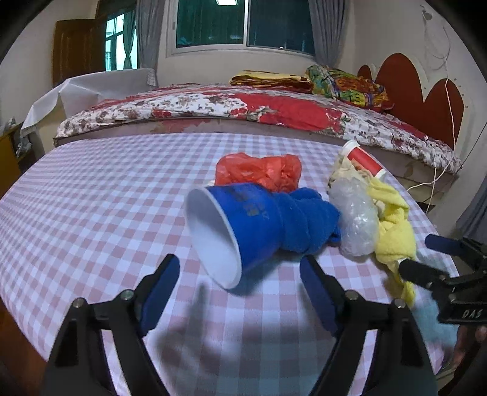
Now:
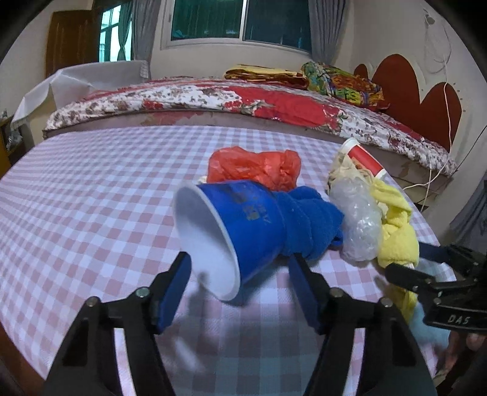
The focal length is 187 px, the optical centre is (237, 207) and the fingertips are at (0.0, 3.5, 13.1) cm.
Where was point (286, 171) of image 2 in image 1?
[287, 174]
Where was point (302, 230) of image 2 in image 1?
[299, 226]
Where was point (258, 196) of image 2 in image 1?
[258, 196]
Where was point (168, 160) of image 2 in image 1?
[178, 167]
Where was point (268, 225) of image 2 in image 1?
[267, 221]
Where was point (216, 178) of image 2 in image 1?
[222, 182]
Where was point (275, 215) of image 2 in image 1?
[274, 213]
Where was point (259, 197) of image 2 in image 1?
[259, 197]
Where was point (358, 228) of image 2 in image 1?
[353, 224]
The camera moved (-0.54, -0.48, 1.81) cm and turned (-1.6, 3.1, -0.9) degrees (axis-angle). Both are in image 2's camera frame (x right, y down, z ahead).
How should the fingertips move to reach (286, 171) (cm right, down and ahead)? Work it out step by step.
Same point in image 1: (287, 174)
Lens distortion: small
Corrected for the turn = (287, 174) rotated by (1.6, -3.1, 0.9) degrees = (277, 170)
Parallax in x = 277 − 286 = -9 px, too small to triangulate
Estimated depth ≈ 19.8 cm
Right of the camera ≈ 5.3 cm
Down from the camera ≈ -4.0 cm
Offset = (right, down, depth) − fingertips = (5.3, -4.0, 19.8) − (0.0, 3.5, 13.1) = (5.3, -7.5, 6.7) cm
Between the fingers? no
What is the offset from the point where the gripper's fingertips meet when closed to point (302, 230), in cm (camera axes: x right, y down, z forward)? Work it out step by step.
Same point in image 1: (299, 226)
Lens distortion: small
Corrected for the turn = (299, 226) rotated by (1.6, -3.1, 0.9) degrees = (288, 221)
Parallax in x = 288 − 302 = -14 px
Pixels from centre = 288 − 237 = 51 px
Depth = (focal length × move right − pixels from centre × move ahead) / parallax = (187 × (-0.54) − 51 × 1.81) / (-14) = (-100.98 − 92.31) / (-14) = -193.29 / (-14) = 13.8 cm
Right of the camera ≈ 5.0 cm
Down from the camera ≈ 1.7 cm
Offset = (right, down, depth) − fingertips = (5.0, 1.7, 13.8) − (0.0, 3.5, 13.1) = (5.0, -1.8, 0.7) cm
Between the fingers? no
